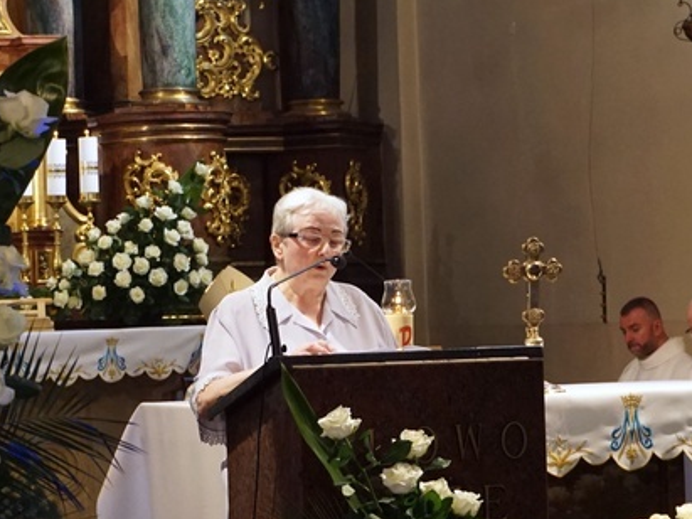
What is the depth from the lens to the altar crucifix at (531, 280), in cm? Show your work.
Opposite edges: (550, 256), (526, 345)
True size across the line of sight ~ 30.9 cm
Apparent size = sqrt((550 - 526)**2 + (345 - 256)**2) = 92 px
Focal length ~ 2030 px
Depth = focal length * true size / apparent size = 2030 * 30.9 / 92 = 681.8 cm
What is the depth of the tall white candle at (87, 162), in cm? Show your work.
Opposite edges: (88, 135), (89, 196)
True size across the line of sight ~ 32.5 cm
Apparent size = sqrt((89 - 88)**2 + (196 - 135)**2) = 61 px
Depth = focal length * true size / apparent size = 2030 * 32.5 / 61 = 1081.6 cm
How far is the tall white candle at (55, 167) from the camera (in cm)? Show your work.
Opposite edges: (56, 137), (55, 197)
True size across the line of sight ~ 32.0 cm
Apparent size = sqrt((56 - 55)**2 + (197 - 137)**2) = 60 px
Depth = focal length * true size / apparent size = 2030 * 32.0 / 60 = 1082.7 cm
